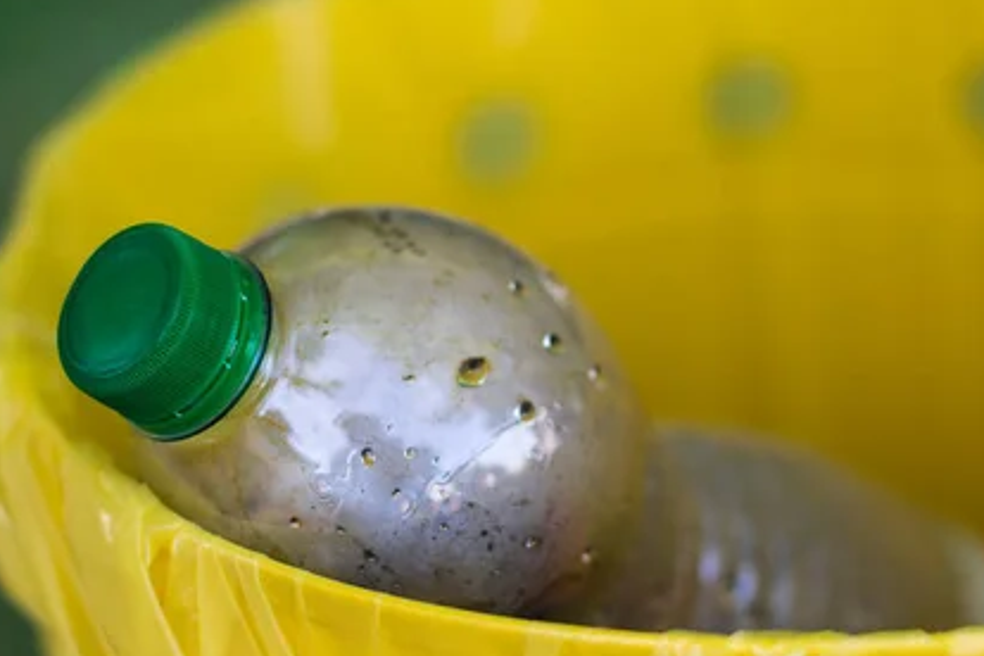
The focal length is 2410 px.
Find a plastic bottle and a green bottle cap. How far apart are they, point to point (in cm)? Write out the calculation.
Plastic bottle: at (474, 438), depth: about 36.4 cm
Green bottle cap: at (165, 329), depth: about 33.5 cm
Gap in the image plane: about 4.5 cm
Depth gap = 36.4 - 33.5 = 2.9 cm
Total distance = sqrt(gap in the image plane^2 + depth gap^2) = sqrt(4.5^2 + 2.9^2) = 5.4 cm
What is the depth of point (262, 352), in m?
0.354
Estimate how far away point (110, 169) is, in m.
0.460
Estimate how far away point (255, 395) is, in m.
0.355
